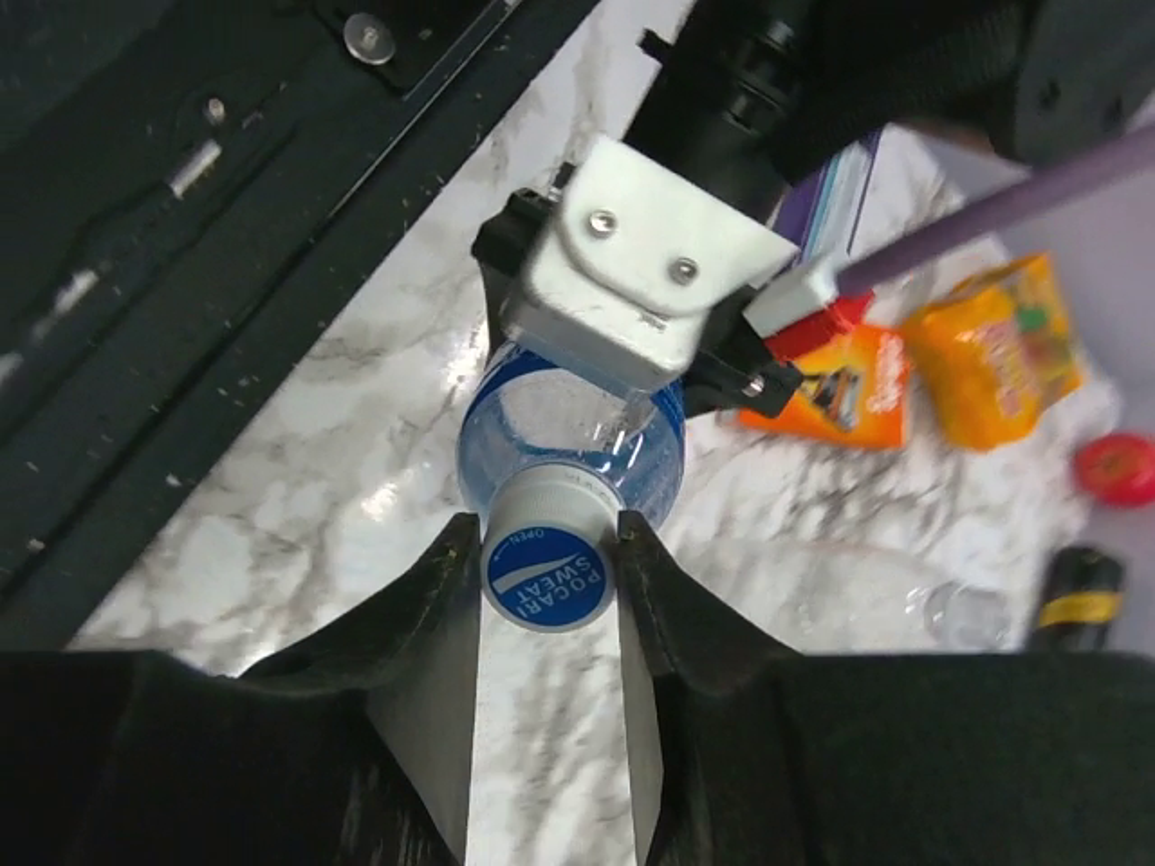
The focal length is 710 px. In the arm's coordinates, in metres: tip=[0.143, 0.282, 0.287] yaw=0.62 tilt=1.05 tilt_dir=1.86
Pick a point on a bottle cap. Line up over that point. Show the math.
Bottle cap: at (547, 569)
Going straight down, the gripper lands at: (553, 530)
Error right in the image ≈ -0.018 m
Error up in the image ≈ -0.005 m
Image right, in the arm's axes = (cos(yaw), sin(yaw)) = (cos(0.62), sin(0.62)) = (0.814, 0.581)
Image up, in the arm's axes = (-sin(yaw), cos(yaw)) = (-0.581, 0.814)
Move = error right × image right + error up × image up = -0.018 × (0.814, 0.581) + (-0.005) × (-0.581, 0.814) = (-0.012, -0.015) m
New position = tip + move = (0.143, 0.282) + (-0.012, -0.015) = (0.131, 0.267) m
Length of the move = √((-0.012)² + (-0.015)²) = 0.019 m
Lined up before moving (within 0.02 m)? 0.019 < 0.02, so yes
